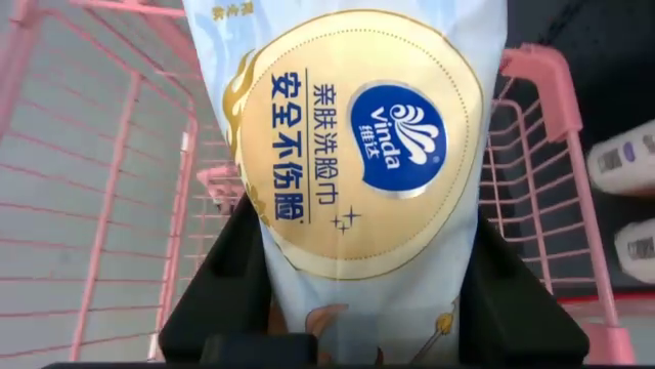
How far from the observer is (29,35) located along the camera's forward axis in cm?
26.2

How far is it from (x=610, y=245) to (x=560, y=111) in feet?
0.876

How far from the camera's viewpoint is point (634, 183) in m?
0.403

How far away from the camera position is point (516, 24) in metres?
0.436

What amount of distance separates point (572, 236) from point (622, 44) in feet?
0.761

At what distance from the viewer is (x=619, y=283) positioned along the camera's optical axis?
0.420m

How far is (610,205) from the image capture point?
0.447 meters

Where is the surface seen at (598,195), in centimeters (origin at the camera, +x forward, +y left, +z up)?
(45.2, -36.2, -0.7)

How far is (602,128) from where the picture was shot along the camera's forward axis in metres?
0.472

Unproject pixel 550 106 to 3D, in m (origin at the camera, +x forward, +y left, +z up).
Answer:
(0.289, -0.191, 0.072)

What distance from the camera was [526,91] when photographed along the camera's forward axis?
1.504 feet

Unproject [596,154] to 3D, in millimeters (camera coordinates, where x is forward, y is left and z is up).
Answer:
(456, -363, 48)

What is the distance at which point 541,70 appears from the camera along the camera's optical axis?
11.38 inches

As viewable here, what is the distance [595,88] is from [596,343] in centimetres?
37.0

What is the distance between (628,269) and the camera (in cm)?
41.7
